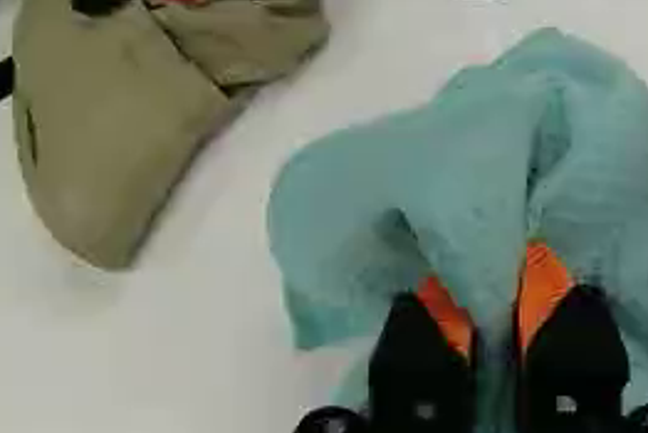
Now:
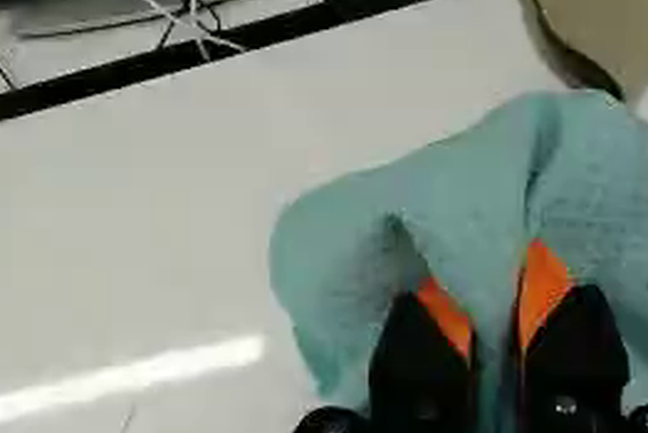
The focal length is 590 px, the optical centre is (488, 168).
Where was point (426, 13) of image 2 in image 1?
out of view
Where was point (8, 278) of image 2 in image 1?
out of view
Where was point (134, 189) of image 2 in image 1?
out of view
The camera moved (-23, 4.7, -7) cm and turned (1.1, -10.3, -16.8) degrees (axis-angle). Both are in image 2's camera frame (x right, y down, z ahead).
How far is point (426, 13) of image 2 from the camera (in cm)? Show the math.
Same point in image 1: out of view, so can't triangulate
Depth by eye ≈ 47.8 cm
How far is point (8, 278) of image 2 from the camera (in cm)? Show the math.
Same point in image 1: out of view, so can't triangulate
Depth by eye ≈ 39.9 cm
